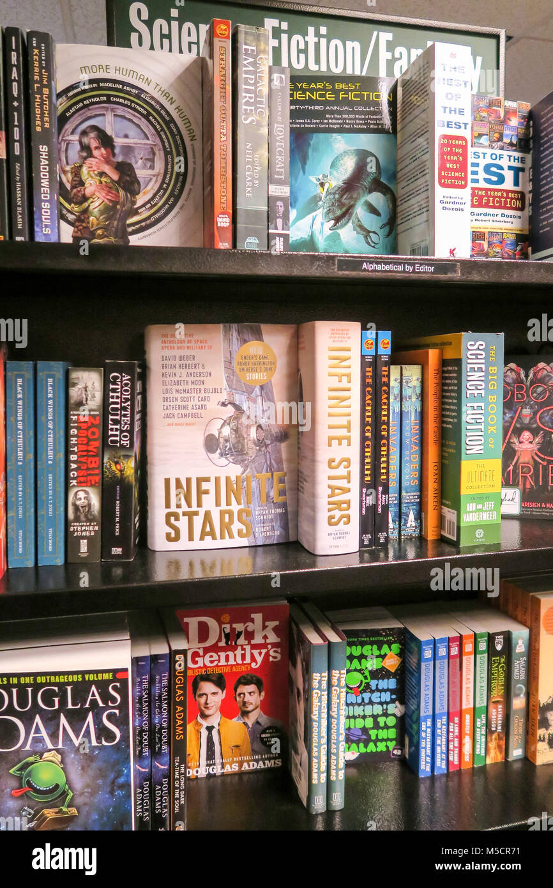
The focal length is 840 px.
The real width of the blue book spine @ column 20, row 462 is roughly twenty-six millimetres.
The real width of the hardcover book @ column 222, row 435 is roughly one hundred sixty-nine millimetres.
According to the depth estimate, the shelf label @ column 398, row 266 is eight hundred thirty-eight millimetres from the camera.
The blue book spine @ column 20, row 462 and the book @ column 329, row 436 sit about three hundred fourteen millimetres from each other.
